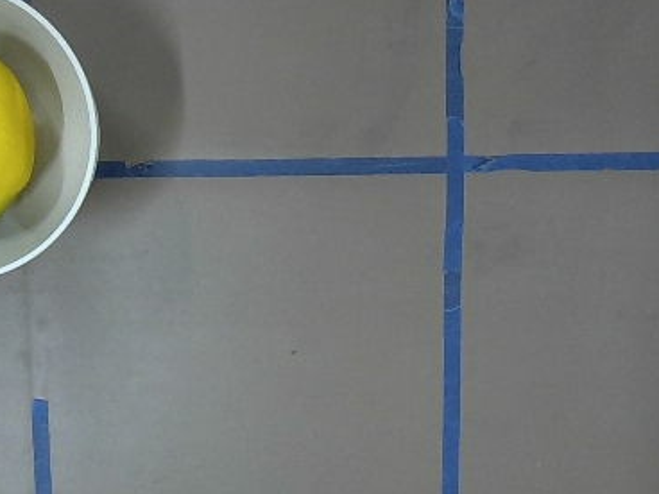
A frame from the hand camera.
How far away from the viewer does pixel 99,407 sit? Tell me briefly.
Answer: Pixel 99,407 sits about 494 millimeters away.
How far away from the viewer does pixel 607,292 sit? Tell me briefly.
Answer: Pixel 607,292 sits about 493 millimeters away.
How far away from the viewer does pixel 269,11 sit? Tell me briefly.
Answer: Pixel 269,11 sits about 468 millimeters away.
